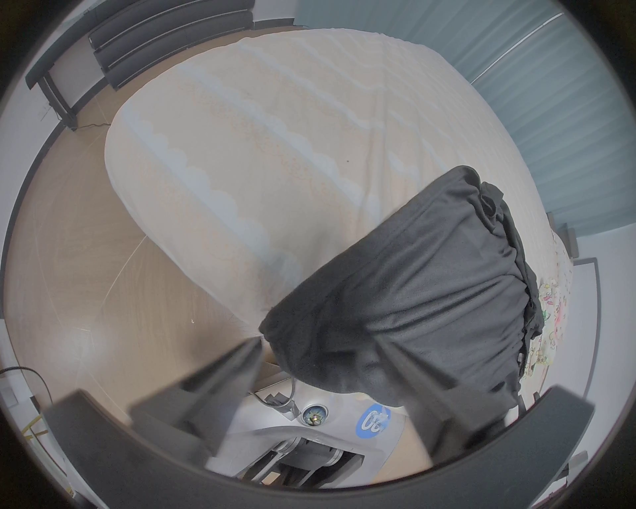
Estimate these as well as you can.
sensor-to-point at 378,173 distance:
13.6 centimetres.
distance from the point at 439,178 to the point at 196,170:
23.1 centimetres.
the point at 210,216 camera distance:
9.9 centimetres.
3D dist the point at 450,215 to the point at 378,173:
8.7 centimetres.
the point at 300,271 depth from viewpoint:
10.8 centimetres.
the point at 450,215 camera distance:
14.5 centimetres.
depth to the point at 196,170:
9.7 centimetres.
